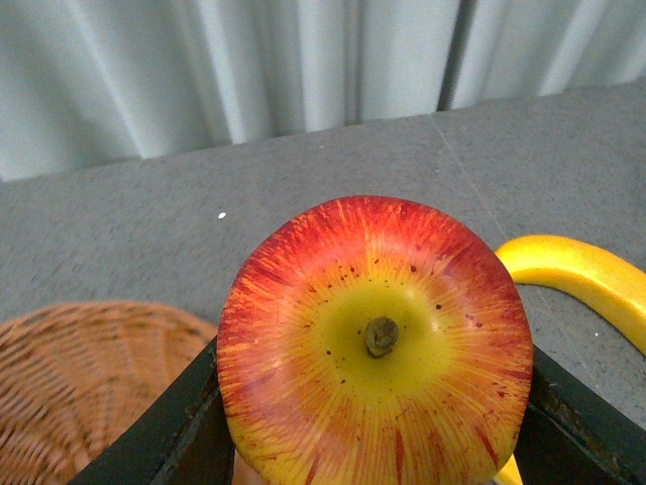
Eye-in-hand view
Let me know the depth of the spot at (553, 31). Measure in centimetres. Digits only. 44.8
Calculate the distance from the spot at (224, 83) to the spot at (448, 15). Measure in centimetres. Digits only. 22.8
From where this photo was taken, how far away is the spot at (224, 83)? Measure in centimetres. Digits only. 39.8
